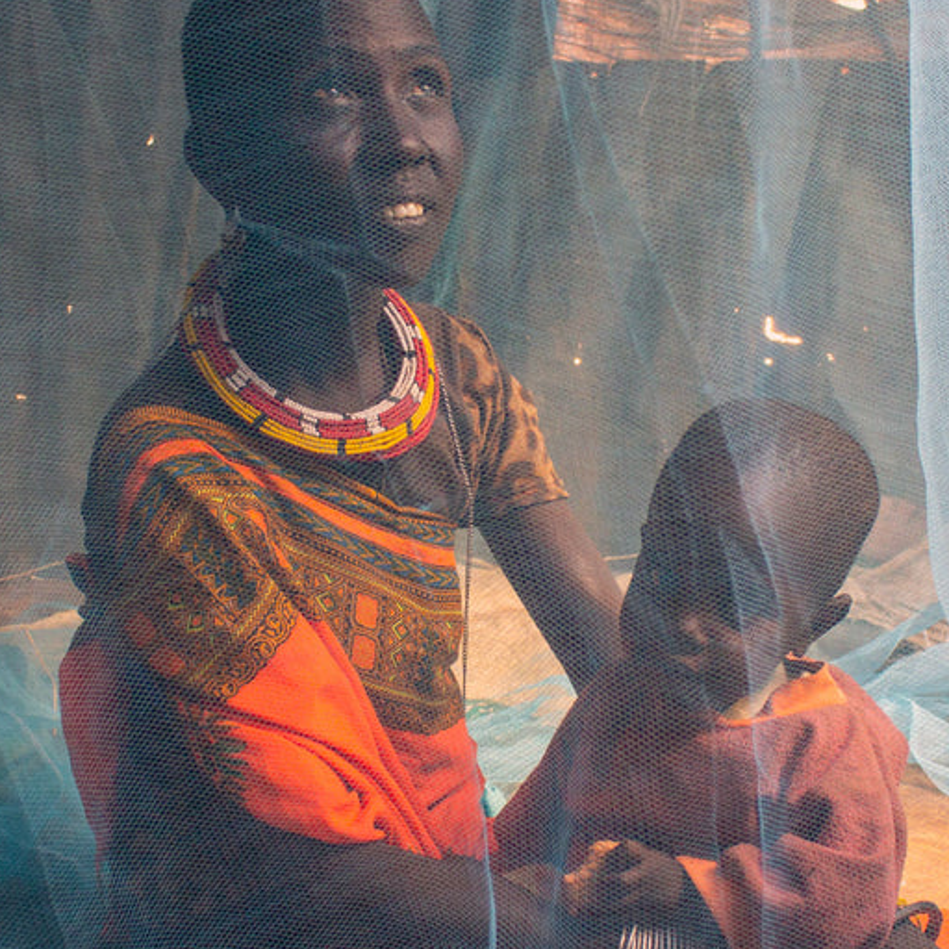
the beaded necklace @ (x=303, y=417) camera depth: 1098 mm
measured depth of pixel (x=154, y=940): 1085 mm
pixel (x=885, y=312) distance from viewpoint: 1040 mm
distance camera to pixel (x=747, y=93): 988 mm
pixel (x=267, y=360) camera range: 1106 mm
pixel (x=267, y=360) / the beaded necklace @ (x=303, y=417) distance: 46 mm
